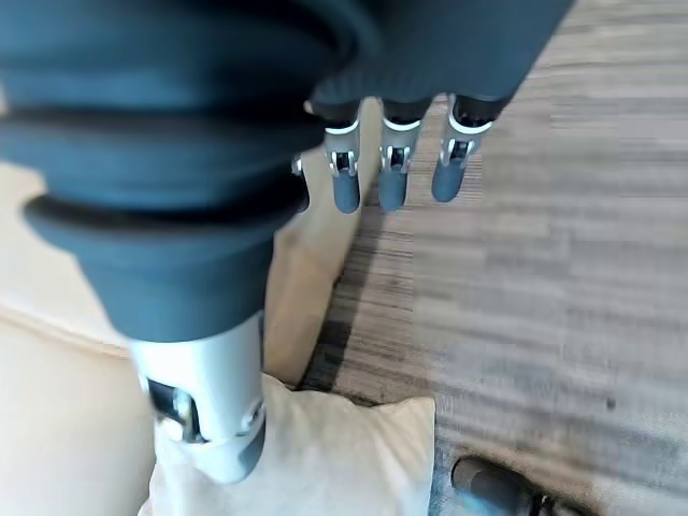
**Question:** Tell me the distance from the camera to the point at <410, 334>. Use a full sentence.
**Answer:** From where the picture was taken, the point at <410, 334> is about 63.4 cm away.

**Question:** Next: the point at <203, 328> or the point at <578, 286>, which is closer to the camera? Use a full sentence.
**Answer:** Comparing the point at <203, 328> and the point at <578, 286>, the smaller distance from the camera belongs to the point at <203, 328>.

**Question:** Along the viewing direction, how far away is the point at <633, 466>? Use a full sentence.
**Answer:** The photo places the point at <633, 466> at a depth of 47.6 cm.

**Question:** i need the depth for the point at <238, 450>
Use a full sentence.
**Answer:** The range from the camera to the point at <238, 450> is 9.2 cm.

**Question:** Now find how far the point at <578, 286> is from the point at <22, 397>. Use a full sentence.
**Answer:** In the real scene, the point at <22, 397> and the point at <578, 286> are separated by 76.5 cm, point to point.

